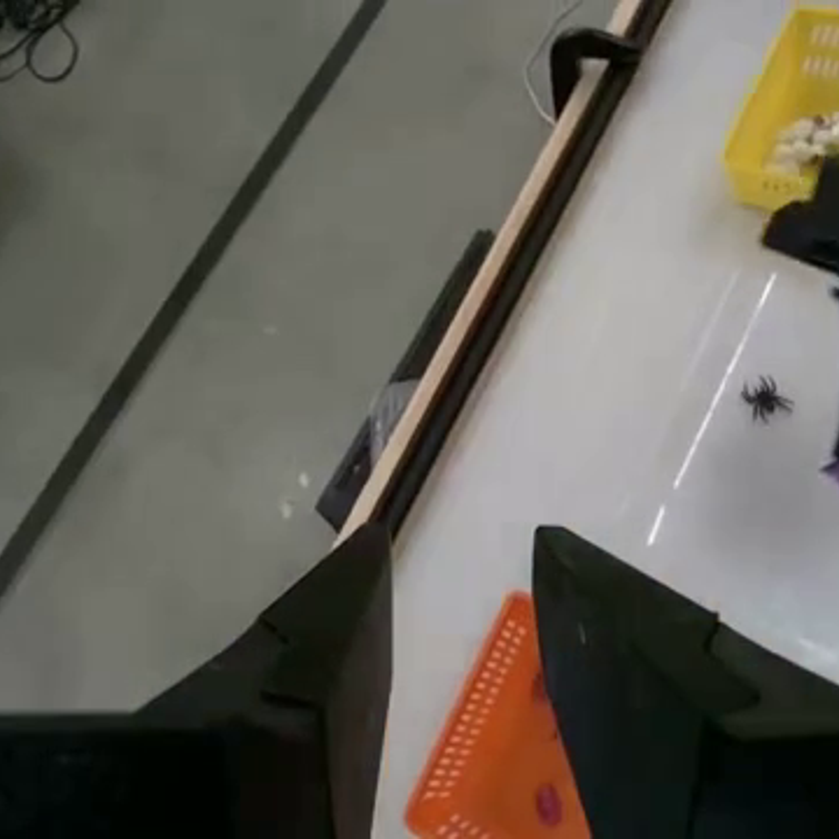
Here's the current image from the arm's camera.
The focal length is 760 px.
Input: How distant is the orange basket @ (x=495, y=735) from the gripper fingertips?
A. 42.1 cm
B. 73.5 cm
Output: A.
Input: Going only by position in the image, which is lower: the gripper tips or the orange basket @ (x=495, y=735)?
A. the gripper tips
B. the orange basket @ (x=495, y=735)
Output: B.
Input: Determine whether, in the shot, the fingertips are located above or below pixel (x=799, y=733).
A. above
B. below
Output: A.
